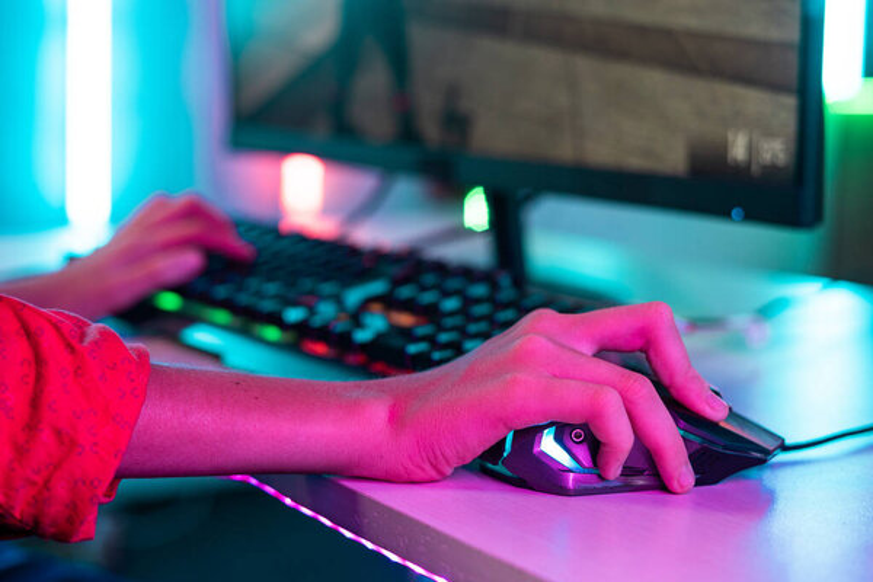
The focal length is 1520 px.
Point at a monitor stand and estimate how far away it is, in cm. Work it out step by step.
Pixel: (509, 229)
Endpoints: (505, 189), (521, 285)
Size in pixels = √((521 - 505)² + (285 - 189)²) = 97 px
Actual size ≈ 7.5 cm
Depth = focal length · actual size / size in pixels = 1520 · 7.5 / 97 = 117.5 cm
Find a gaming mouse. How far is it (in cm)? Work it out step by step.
Pixel: (579, 451)
Endpoints: (483, 466), (783, 440)
Size in pixels = √((783 - 483)² + (466 - 440)²) = 301 px
Actual size ≈ 14.2 cm
Depth = focal length · actual size / size in pixels = 1520 · 14.2 / 301 = 71.7 cm
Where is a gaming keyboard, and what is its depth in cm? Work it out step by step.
Pixel: (360, 301)
Endpoints: (159, 293), (604, 306)
Size in pixels = √((604 - 159)² + (306 - 293)²) = 445 px
Actual size ≈ 27.5 cm
Depth = focal length · actual size / size in pixels = 1520 · 27.5 / 445 = 93.9 cm
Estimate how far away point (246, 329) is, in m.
0.94
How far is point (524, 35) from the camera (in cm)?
107.2
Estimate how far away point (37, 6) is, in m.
1.42
